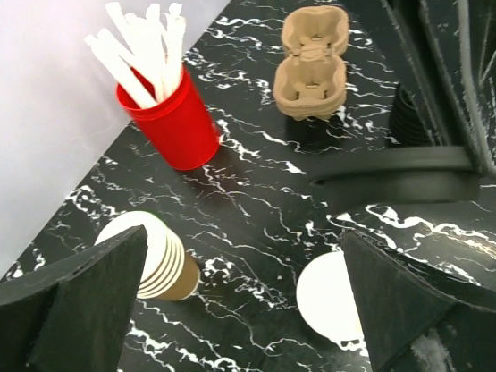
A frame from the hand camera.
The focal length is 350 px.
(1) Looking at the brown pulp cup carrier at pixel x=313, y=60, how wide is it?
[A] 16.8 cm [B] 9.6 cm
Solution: [B] 9.6 cm
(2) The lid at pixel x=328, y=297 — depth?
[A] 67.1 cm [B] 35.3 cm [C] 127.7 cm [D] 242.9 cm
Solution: [B] 35.3 cm
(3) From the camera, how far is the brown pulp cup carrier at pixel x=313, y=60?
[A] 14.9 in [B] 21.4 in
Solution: [B] 21.4 in
